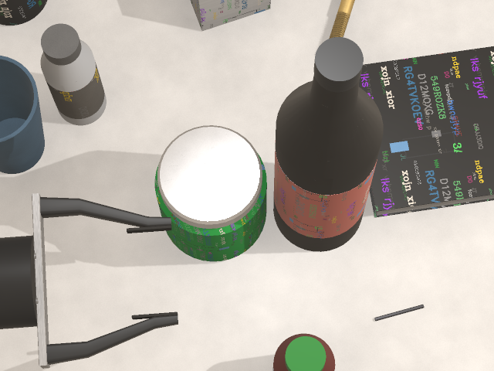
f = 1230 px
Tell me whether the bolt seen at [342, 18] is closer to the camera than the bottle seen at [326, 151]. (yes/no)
no
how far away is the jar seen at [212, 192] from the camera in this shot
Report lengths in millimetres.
945
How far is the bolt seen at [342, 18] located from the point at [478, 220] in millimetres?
214
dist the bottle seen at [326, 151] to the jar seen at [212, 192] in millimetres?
136
